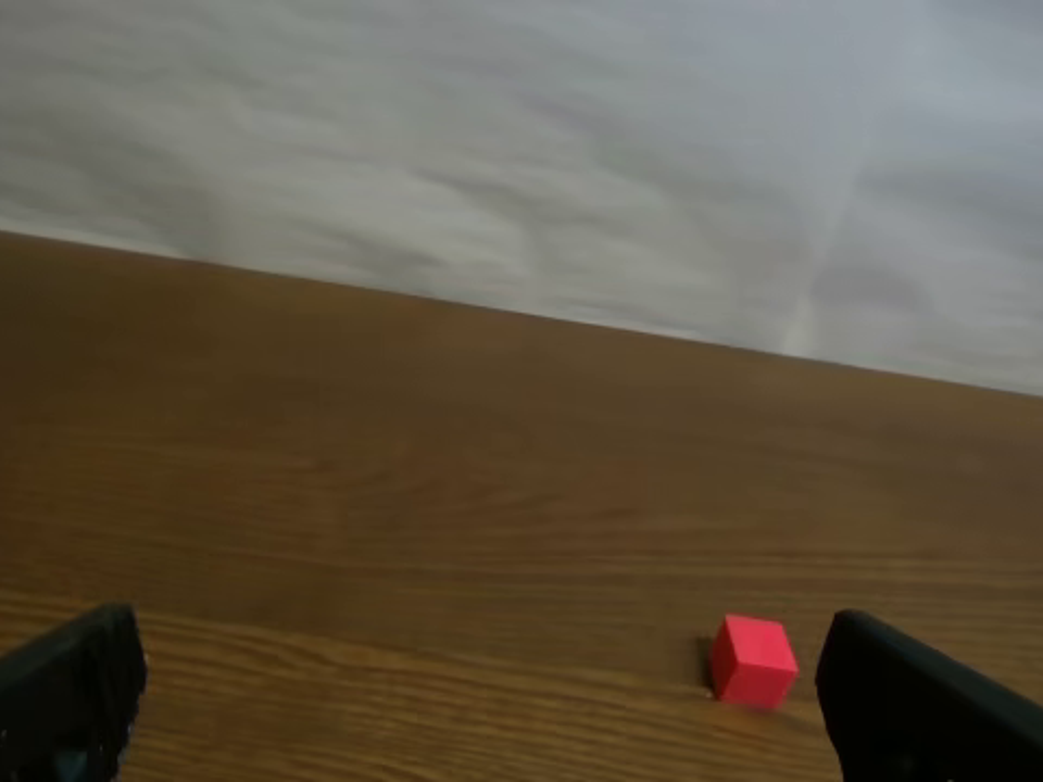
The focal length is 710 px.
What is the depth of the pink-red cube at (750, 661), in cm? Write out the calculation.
Physical size: about 3.8 cm
Endpoints: (708, 653), (798, 671)
Apparent size = sqrt((798 - 708)^2 + (671 - 653)^2) = 92 px
Distance from the camera = focal length * physical size / apparent size = 710 * 3.8 / 92 = 29.3 cm
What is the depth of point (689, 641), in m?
0.334
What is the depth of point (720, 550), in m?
0.396
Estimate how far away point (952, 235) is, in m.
0.585
